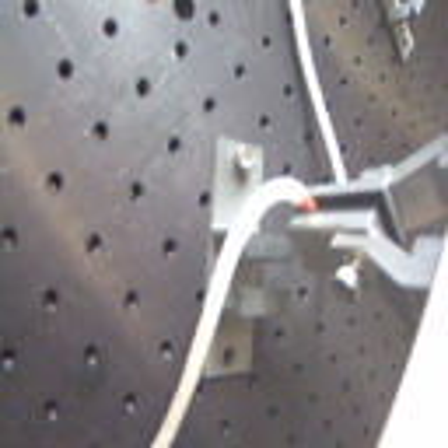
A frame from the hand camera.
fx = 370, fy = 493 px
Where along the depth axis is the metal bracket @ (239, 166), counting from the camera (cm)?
That's 16.9 cm.
